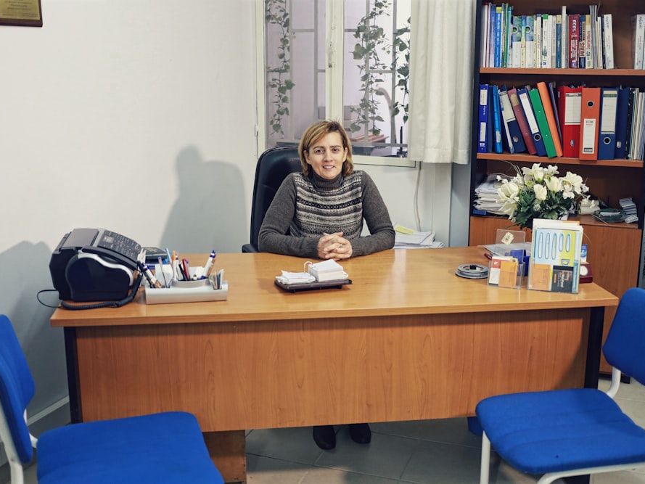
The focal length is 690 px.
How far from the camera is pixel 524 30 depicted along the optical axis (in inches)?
137

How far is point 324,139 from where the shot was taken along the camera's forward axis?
2.93 meters

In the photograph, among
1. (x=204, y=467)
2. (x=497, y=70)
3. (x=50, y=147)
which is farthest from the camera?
(x=497, y=70)

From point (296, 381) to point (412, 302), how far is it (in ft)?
1.51

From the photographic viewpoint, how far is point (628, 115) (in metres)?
3.38

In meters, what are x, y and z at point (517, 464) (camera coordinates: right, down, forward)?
(0.52, 0.59, 1.84)

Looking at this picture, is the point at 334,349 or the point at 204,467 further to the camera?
the point at 334,349

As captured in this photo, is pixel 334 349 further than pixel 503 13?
No

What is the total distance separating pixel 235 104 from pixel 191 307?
2.33 meters

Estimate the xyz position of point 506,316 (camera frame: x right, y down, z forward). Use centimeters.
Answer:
(62, 25, 231)

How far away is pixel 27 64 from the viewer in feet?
8.65

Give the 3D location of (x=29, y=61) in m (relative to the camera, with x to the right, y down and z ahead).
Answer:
(-1.11, -0.68, 2.64)

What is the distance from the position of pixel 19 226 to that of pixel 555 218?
2.01m

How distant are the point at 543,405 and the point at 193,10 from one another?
2.77 meters

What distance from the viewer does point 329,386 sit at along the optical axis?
2291 mm

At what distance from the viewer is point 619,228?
11.0 ft

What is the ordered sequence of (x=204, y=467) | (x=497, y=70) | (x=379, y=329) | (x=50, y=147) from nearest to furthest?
(x=204, y=467), (x=379, y=329), (x=50, y=147), (x=497, y=70)

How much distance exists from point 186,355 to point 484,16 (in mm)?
2363

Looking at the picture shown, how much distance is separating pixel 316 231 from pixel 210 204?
1.25 metres

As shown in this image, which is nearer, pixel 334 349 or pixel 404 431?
pixel 334 349

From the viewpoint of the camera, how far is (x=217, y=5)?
3989 mm

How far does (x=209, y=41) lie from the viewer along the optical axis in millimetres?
3935

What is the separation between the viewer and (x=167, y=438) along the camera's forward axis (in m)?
1.91
